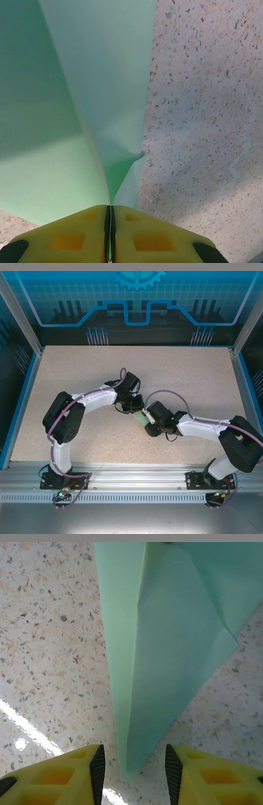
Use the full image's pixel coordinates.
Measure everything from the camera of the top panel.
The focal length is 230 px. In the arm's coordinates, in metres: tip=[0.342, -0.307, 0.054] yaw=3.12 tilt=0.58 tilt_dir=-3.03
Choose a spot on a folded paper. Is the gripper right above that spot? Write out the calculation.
Folded paper: pixel (36, 94)
Going straight down, the gripper lands at: (69, 168)
Error right in the image ~ -0.012 m
Error up in the image ~ 0.043 m
Image right, in the arm's axes = (cos(yaw), sin(yaw)) = (cos(3.12), sin(3.12)) = (-1.000, 0.022)
Image up, in the arm's axes = (-sin(yaw), cos(yaw)) = (-0.022, -1.000)
Move = error right * image right + error up * image up = -0.012 * (-1.000, 0.022) + 0.043 * (-0.022, -1.000) = (0.011, -0.043) m
New position = tip + move = (0.342, -0.307) + (0.011, -0.043) = (0.353, -0.350) m
Length of the move = sqrt(0.011**2 + (-0.043)**2) = 0.044 m
Lined up (within 0.02 m)? 0.044 >= 0.02, so no
